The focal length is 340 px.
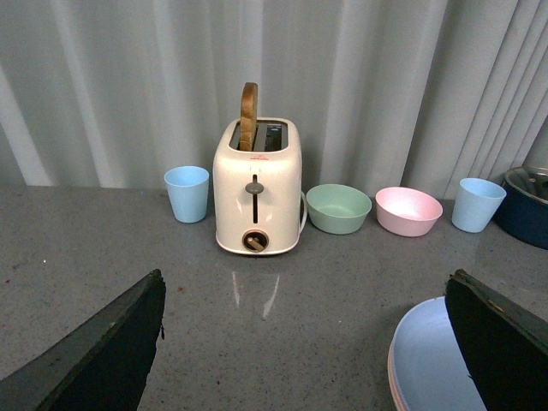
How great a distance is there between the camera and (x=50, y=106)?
665mm

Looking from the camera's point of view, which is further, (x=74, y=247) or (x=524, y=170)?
(x=524, y=170)

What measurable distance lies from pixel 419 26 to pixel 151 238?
1.828ft

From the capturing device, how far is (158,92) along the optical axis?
61.4 centimetres

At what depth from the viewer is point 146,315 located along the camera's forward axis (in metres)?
0.086

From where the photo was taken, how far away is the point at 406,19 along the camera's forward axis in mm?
546

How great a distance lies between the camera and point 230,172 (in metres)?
0.461

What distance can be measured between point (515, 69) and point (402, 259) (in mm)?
379

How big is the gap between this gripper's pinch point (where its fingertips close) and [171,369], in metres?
0.337

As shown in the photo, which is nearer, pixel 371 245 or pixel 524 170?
pixel 371 245

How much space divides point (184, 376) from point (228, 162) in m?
0.266

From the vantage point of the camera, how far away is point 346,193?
0.677m

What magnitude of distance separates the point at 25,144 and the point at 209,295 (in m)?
0.516

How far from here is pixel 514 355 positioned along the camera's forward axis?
0.247 feet

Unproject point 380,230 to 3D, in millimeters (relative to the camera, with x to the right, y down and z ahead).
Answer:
(196, 37, 625)

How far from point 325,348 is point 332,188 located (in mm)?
350

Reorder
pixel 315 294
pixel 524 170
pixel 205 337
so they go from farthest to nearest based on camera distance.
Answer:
pixel 524 170 → pixel 315 294 → pixel 205 337

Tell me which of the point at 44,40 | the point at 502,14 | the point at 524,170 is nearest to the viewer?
the point at 502,14

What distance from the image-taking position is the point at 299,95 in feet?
2.161

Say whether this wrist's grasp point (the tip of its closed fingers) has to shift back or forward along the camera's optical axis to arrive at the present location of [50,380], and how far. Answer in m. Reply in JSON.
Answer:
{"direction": "back", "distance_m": 0.042}

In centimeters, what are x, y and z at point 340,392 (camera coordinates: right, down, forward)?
(7.0, 19.2, 35.8)

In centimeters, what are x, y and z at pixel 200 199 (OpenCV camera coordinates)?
(-12.8, -2.0, 60.1)

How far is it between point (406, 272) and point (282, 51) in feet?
1.419

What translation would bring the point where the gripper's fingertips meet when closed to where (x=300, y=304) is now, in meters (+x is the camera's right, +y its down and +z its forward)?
(0.028, 0.106, 0.364)

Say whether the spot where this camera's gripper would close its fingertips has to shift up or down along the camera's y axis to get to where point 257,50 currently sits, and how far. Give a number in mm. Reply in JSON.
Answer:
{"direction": "up", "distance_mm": 297}

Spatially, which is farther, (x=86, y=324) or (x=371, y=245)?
(x=371, y=245)

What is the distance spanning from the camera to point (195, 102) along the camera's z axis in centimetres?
64.2
